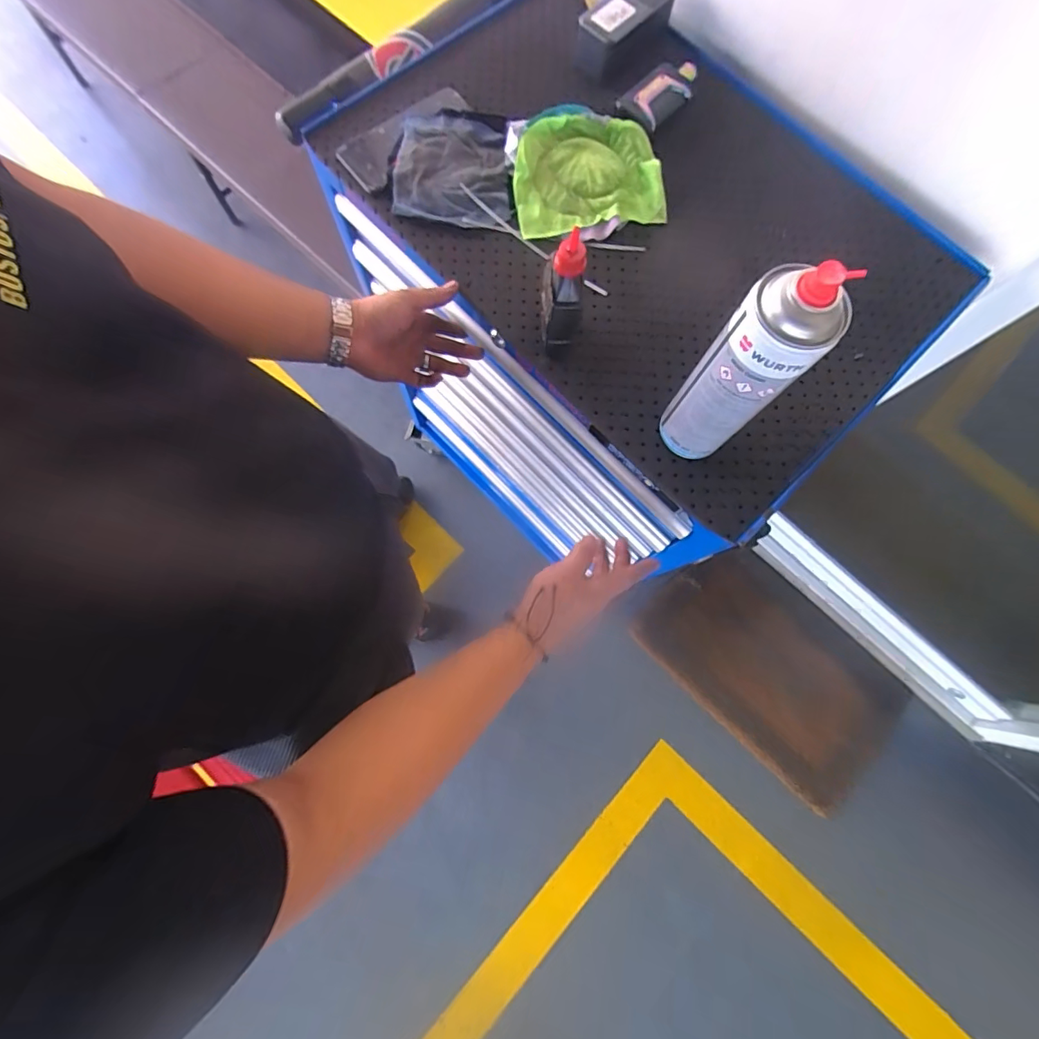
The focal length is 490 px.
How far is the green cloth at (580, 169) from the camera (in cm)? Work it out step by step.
Edges: (512, 176), (663, 176)
Actual size ~ 17.5 cm
Size in pixels = 663 - 512 = 151 px
Distance = focal length * actual size / size in pixels = 490 * 17.5 / 151 = 56.8 cm
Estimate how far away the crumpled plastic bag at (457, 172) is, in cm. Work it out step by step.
Edges: (390, 172), (510, 172)
Actual size ~ 14.0 cm
Size in pixels = 510 - 390 = 120 px
Distance = focal length * actual size / size in pixels = 490 * 14.0 / 120 = 57.2 cm
